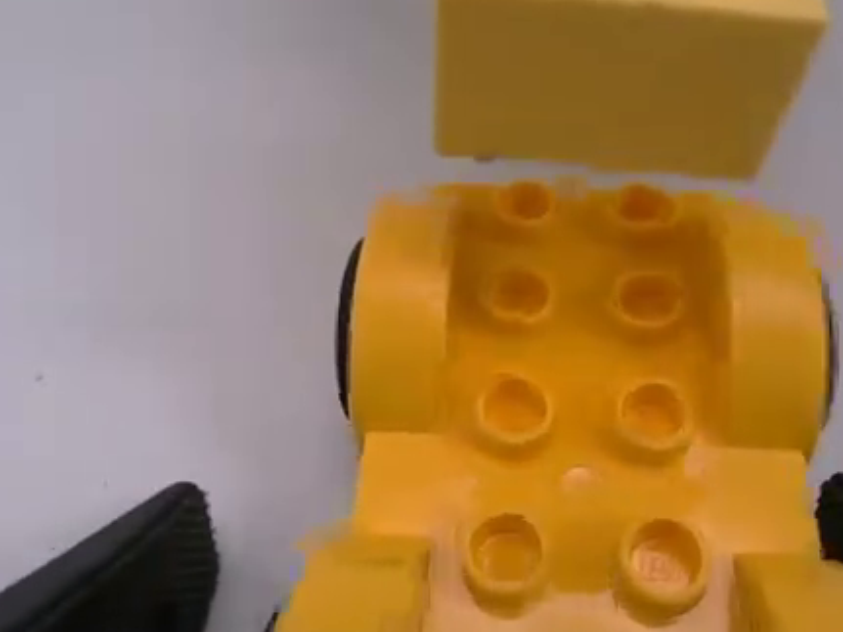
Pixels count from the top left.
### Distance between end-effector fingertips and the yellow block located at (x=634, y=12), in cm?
6.4 centimeters.

